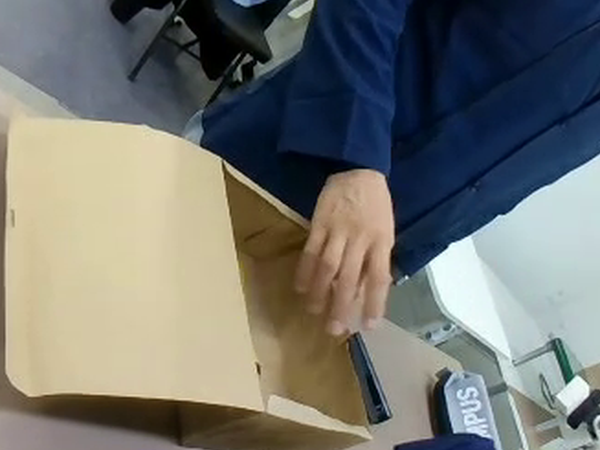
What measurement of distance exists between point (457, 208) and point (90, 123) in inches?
20.64

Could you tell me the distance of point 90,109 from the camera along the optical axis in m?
1.923

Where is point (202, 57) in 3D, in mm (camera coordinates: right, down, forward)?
(-363, -630, 2434)

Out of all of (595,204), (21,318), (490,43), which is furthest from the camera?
(595,204)

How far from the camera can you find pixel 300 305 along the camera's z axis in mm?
711

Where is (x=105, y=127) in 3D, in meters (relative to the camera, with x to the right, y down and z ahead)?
(-0.153, -0.078, 0.507)

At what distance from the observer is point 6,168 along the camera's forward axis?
0.471 meters

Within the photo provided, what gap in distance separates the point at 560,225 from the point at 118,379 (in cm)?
325.4

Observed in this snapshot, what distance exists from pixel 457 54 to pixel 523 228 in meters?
2.770

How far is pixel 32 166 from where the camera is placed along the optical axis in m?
0.452

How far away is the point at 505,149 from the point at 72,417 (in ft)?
1.980

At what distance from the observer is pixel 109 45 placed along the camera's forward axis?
2149 millimetres

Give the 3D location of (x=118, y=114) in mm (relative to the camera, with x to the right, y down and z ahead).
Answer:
(-570, -354, 2033)

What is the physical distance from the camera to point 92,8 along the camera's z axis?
7.093ft

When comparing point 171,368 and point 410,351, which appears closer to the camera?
point 171,368

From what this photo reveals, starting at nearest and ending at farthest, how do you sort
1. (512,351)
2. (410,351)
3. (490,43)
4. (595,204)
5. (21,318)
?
(21,318), (490,43), (410,351), (512,351), (595,204)

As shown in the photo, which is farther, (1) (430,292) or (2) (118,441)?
(1) (430,292)

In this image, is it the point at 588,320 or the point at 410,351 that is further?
the point at 588,320

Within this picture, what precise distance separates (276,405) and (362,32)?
378 mm

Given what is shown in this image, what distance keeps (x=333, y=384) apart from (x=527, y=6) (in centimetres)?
47.3

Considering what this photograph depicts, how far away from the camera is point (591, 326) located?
342.9 cm

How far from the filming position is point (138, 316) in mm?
434

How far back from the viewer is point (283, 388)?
668 mm
